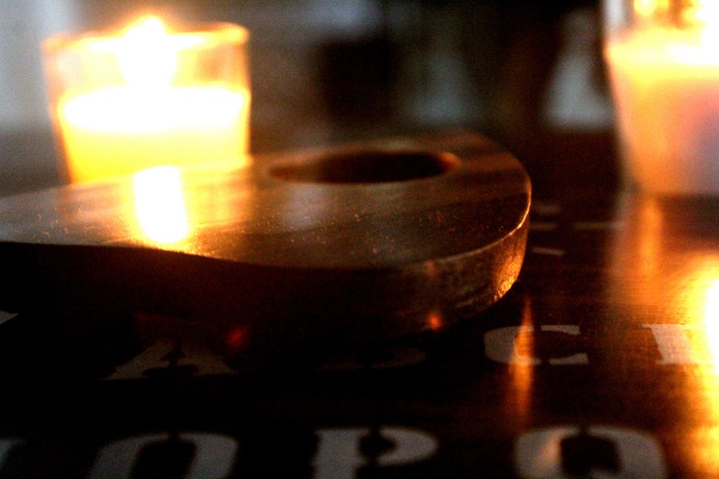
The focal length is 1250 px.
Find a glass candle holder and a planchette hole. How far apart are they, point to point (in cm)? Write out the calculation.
Glass candle holder: pixel (148, 97), depth ≈ 31.4 cm
Planchette hole: pixel (368, 167), depth ≈ 27.2 cm
Gap across the image ≈ 5.9 cm
Depth gap = 31.4 − 27.2 = 4.2 cm
Total distance = √(gap across the image² + depth gap²) = √(5.9² + 4.2²) = 7.2 cm
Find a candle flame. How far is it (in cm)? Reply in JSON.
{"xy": [148, 54], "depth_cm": 31.5}
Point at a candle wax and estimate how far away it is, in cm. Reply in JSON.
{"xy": [152, 129], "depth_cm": 31.3}
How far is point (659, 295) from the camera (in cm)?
23.8
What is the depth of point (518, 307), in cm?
23.4
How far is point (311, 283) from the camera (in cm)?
20.4
